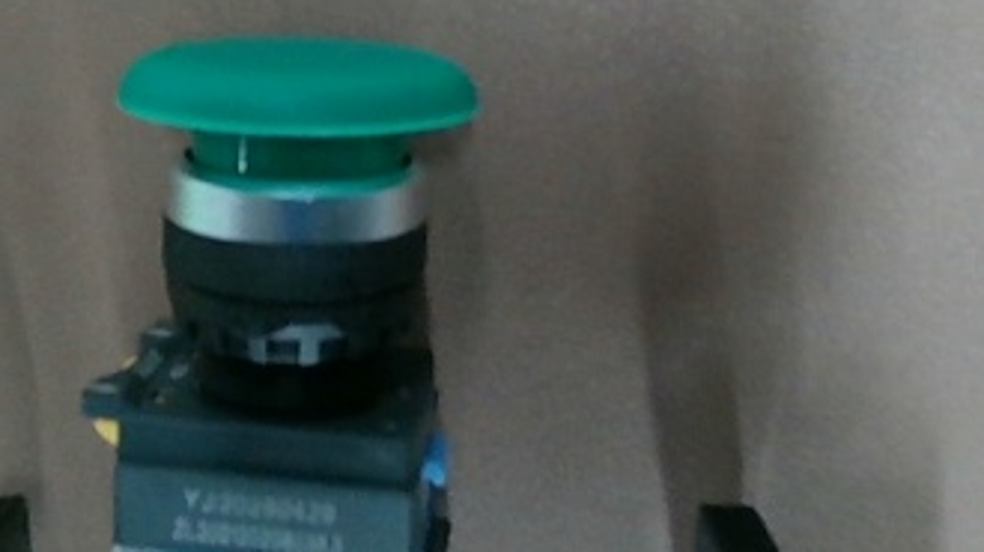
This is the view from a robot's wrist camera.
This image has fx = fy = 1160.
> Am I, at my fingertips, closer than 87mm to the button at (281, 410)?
Yes.
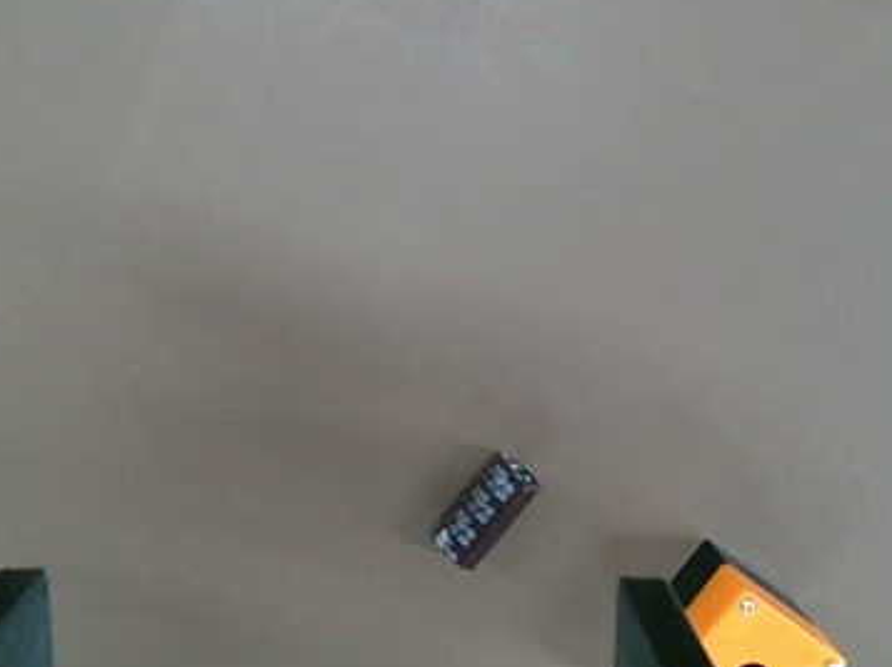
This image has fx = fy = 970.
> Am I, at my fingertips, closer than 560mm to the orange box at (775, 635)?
Yes.
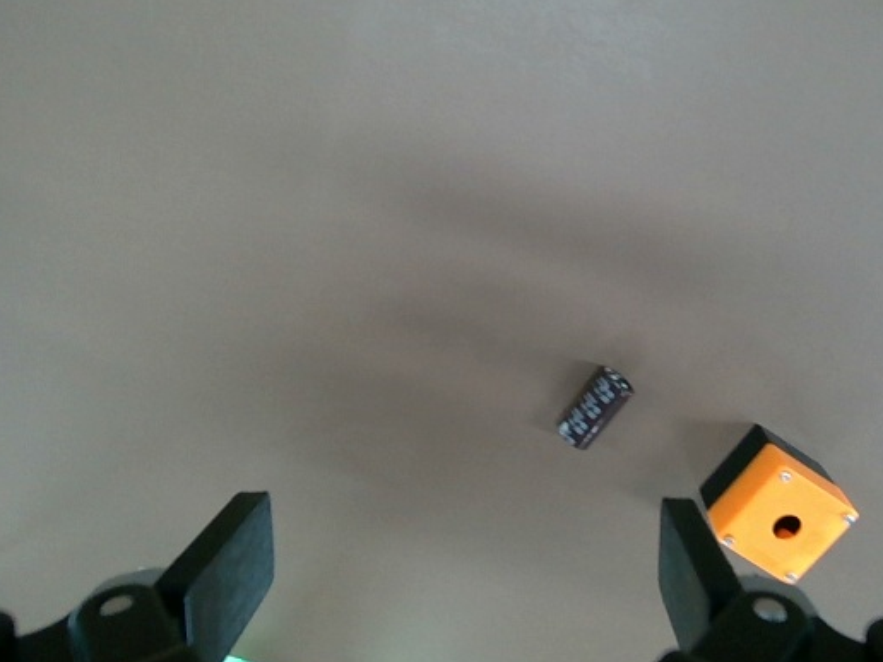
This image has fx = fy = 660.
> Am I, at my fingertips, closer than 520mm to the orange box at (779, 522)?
Yes.
